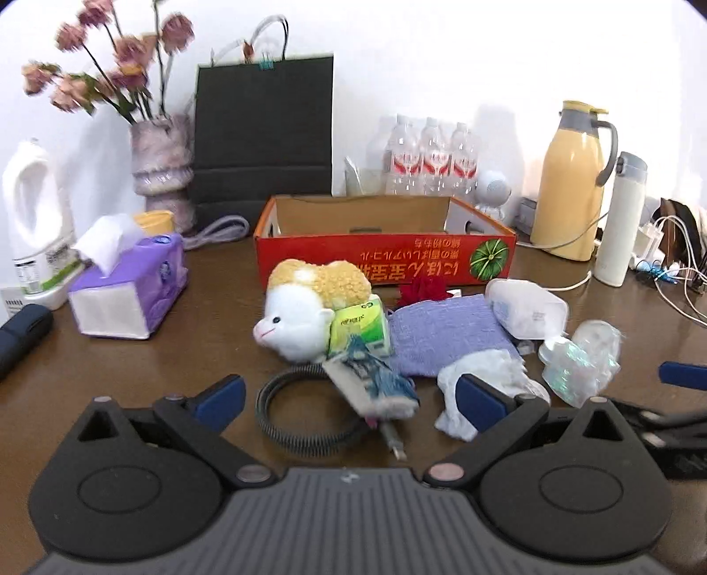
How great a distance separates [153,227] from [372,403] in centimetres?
40.3

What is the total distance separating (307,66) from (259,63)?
0.289 ft

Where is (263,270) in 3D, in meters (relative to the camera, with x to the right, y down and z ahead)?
(-0.101, -0.029, 0.369)

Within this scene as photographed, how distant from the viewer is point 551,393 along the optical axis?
23.7cm

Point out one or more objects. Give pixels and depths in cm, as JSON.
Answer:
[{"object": "open red cardboard box", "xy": [385, 259], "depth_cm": 38.0}, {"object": "plush toy", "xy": [305, 310], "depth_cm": 27.1}, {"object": "green tissue pack", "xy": [360, 327], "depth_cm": 27.7}, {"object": "iridescent plastic wrapper", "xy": [579, 363], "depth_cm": 20.5}, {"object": "blue-white packet", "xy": [376, 383], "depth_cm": 20.3}, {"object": "yellow jug", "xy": [570, 182], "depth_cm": 48.6}]

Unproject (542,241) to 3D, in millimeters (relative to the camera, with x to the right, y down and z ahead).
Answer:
(379, -108, 571)

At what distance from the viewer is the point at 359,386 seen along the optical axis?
0.655 ft

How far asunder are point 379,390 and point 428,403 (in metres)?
0.063

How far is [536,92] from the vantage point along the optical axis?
1.882ft

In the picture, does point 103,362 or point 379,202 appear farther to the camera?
point 379,202

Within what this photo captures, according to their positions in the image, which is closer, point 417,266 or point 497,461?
point 497,461

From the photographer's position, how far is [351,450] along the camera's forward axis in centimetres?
20.1

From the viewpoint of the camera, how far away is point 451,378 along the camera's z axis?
0.235 m

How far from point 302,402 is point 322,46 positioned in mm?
649

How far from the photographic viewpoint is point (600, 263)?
45.7cm

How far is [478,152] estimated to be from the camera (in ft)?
2.123

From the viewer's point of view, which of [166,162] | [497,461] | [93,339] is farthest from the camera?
[166,162]

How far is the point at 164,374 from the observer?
25.2cm
